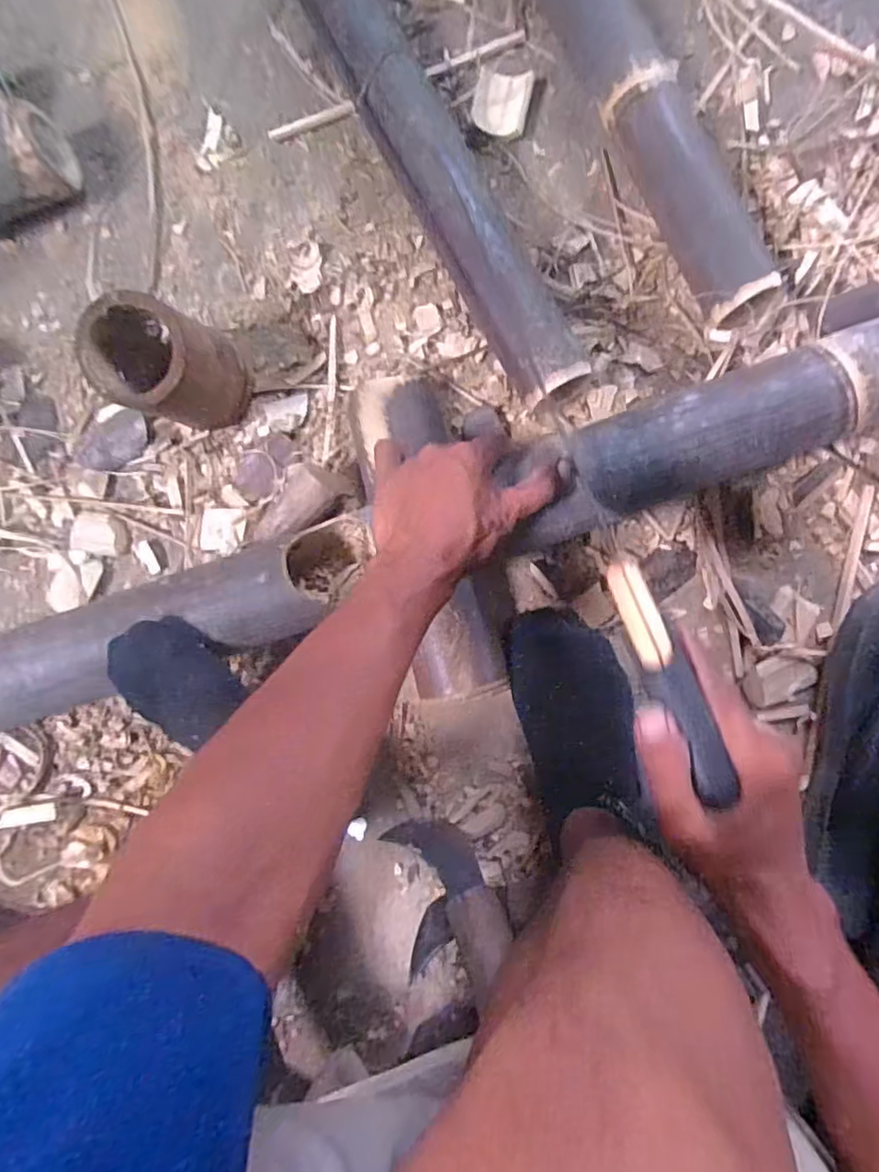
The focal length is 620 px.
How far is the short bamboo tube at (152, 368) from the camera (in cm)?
52.9
